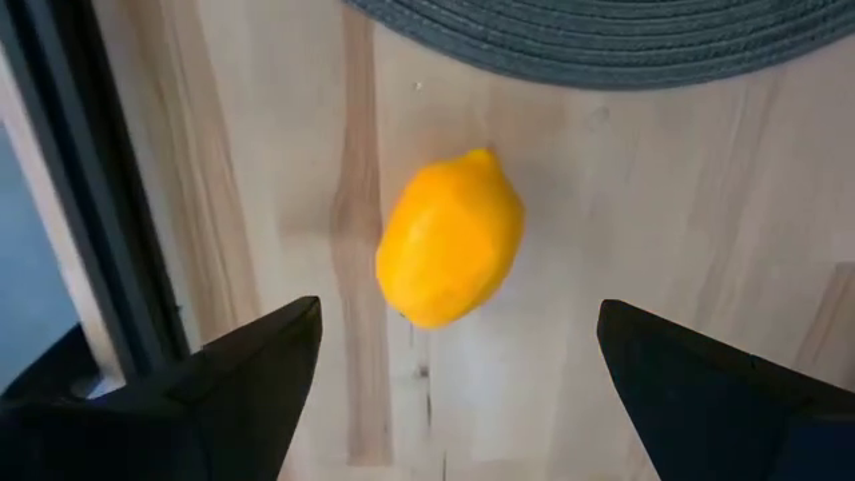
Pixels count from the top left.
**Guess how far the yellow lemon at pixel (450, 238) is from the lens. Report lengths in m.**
Looks like 0.144 metres.

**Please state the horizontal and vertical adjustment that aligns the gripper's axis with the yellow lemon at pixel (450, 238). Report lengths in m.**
Approximately 0.004 metres to the left and 0.008 metres up.

